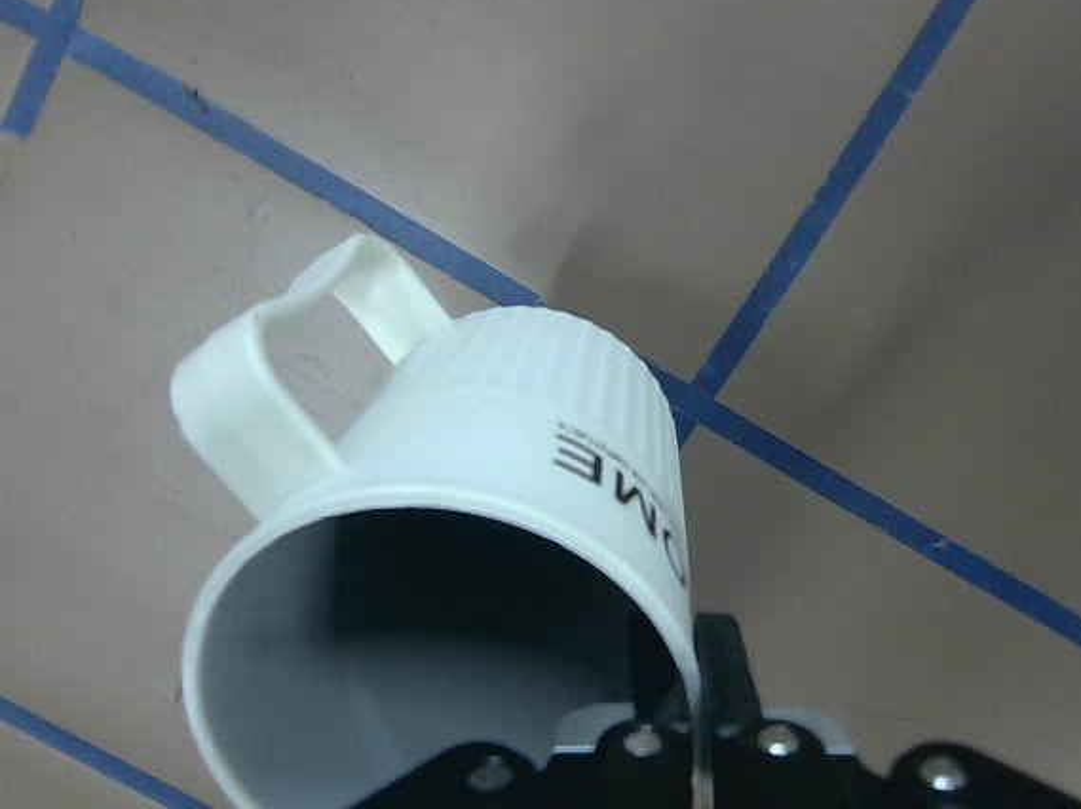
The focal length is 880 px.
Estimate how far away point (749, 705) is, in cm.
12.6
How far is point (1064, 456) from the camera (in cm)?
29.6
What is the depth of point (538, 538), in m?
0.225
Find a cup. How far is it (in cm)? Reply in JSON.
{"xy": [445, 572], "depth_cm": 21.1}
